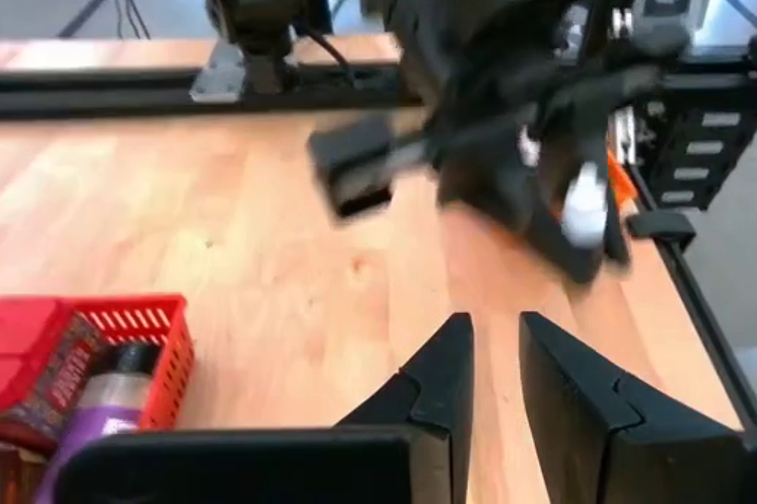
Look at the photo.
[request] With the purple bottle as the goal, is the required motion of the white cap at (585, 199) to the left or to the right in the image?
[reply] Left.
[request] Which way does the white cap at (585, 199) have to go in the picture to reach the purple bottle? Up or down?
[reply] Down.
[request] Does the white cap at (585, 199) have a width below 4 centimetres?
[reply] Yep.
